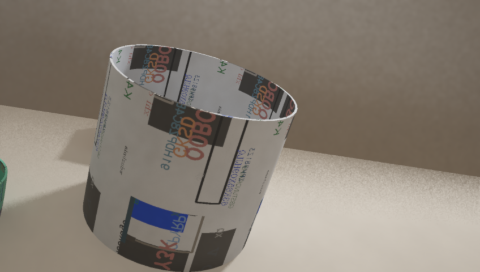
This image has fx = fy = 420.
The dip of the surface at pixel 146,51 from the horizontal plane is 90 deg.
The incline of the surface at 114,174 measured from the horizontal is 90 deg.
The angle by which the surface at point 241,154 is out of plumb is 0 deg.
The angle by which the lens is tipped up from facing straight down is 68 deg.
